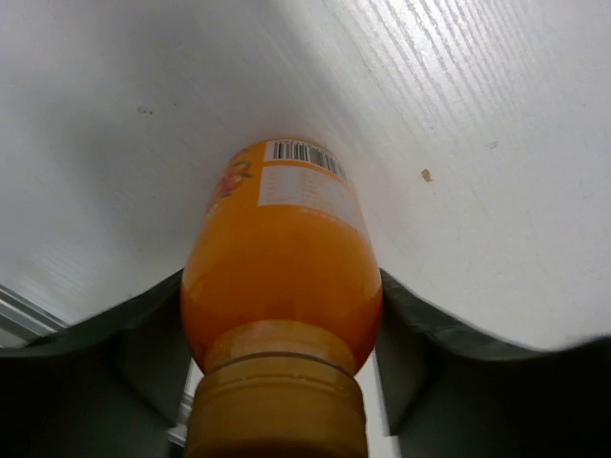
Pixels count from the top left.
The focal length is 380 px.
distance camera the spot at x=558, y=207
176 millimetres.
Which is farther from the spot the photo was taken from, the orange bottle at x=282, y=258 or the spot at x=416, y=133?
The spot at x=416, y=133.
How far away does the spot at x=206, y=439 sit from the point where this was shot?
68 millimetres.
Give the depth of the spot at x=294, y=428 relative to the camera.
66 millimetres.
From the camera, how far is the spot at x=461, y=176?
166 millimetres.
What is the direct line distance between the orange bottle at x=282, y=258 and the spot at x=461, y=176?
111 millimetres.
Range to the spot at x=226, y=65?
139 millimetres.
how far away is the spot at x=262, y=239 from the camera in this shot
96 millimetres.
